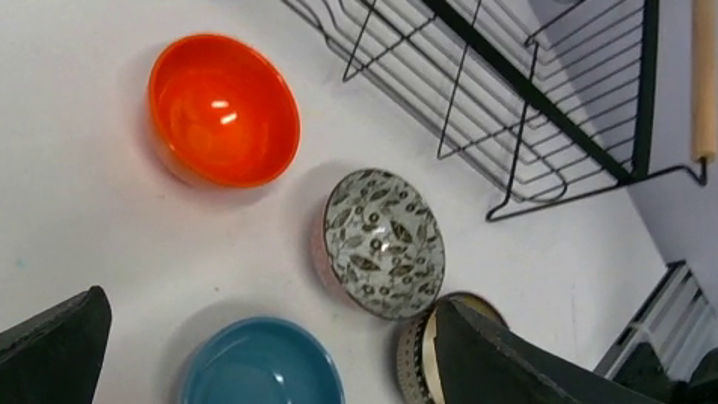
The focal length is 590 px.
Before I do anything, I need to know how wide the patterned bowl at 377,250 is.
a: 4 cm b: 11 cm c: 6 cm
b
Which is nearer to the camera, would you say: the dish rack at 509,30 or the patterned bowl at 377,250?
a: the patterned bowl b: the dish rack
a
